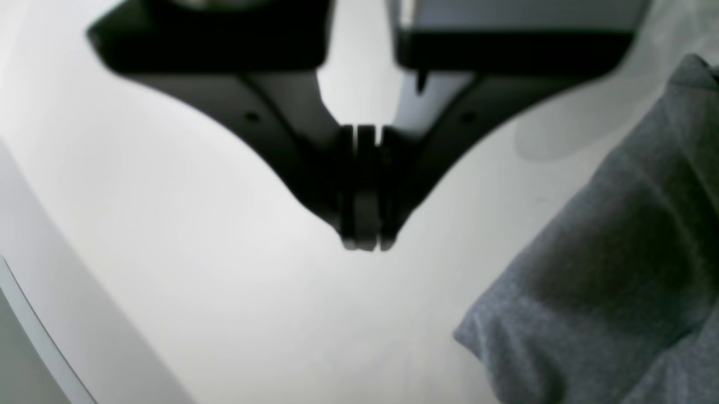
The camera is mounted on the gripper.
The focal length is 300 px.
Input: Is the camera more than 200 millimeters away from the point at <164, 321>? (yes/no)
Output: yes
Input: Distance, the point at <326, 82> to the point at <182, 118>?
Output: The distance is about 142 millimeters.
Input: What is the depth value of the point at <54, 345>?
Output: Close to 395 millimeters.
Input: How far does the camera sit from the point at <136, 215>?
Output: Approximately 306 millimeters.
